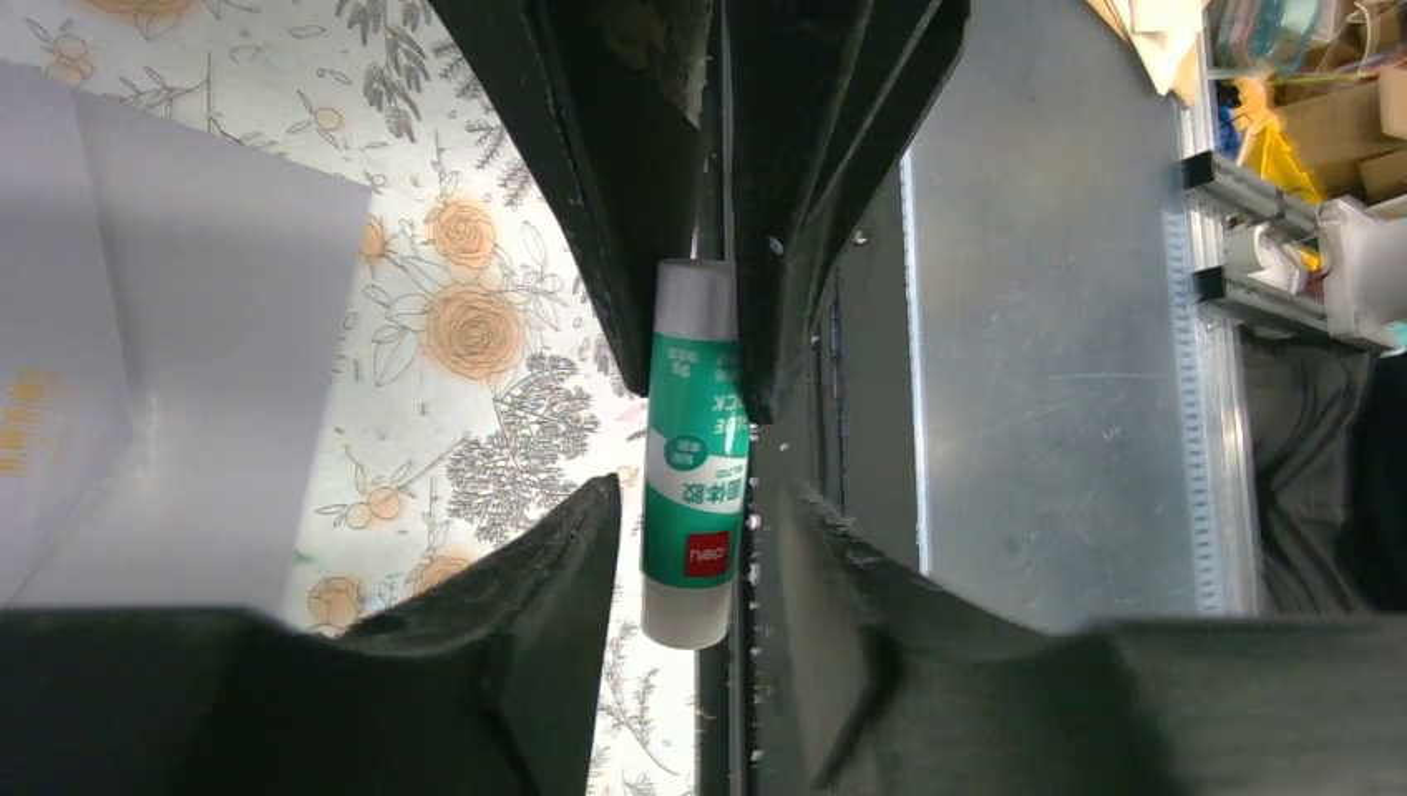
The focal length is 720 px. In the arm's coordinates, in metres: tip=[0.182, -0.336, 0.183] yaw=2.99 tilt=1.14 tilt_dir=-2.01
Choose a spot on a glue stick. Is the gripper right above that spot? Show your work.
Glue stick: at (696, 446)
Going straight down, the gripper lands at: (696, 495)
Gap right in the image: about -0.012 m
Gap up in the image: about 0.007 m
Image right, in the arm's axes = (cos(yaw), sin(yaw)) = (cos(2.99), sin(2.99)) = (-0.989, 0.151)
Image up, in the arm's axes = (-sin(yaw), cos(yaw)) = (-0.151, -0.989)
Move = gap right * image right + gap up * image up = -0.012 * (-0.989, 0.151) + 0.007 * (-0.151, -0.989) = (0.011, -0.009) m
Target = tip + move = (0.182, -0.336) + (0.011, -0.009) = (0.193, -0.345) m
Distance to move = sqrt(0.011^2 + (-0.009)^2) = 0.014 m
Lined up (within 0.02 m)? 0.014 < 0.02, so yes
